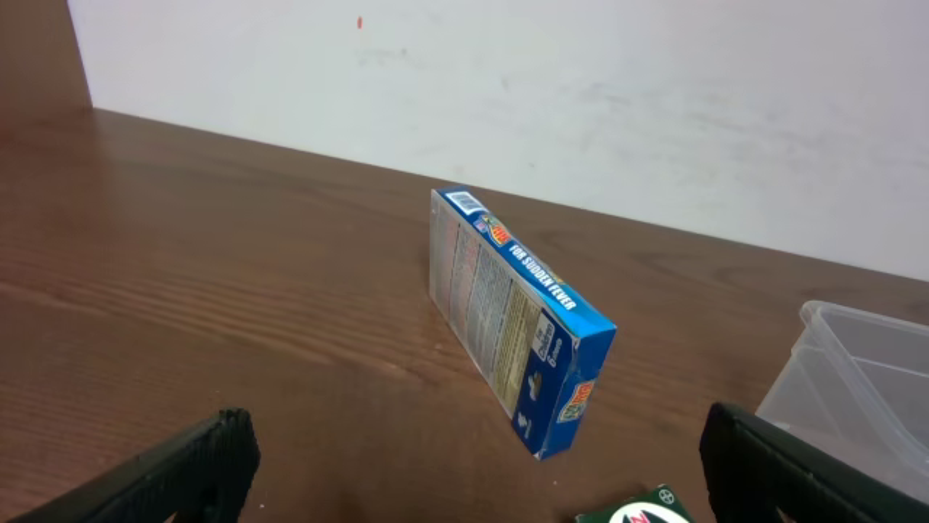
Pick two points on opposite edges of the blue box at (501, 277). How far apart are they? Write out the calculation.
Real size ≈ 17.1 cm
Edges: (446, 189), (584, 408)
Apparent size = √((584 - 446)² + (408 - 189)²) = 259 px
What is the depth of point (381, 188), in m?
0.56
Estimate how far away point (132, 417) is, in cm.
26.2
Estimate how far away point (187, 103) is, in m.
0.61
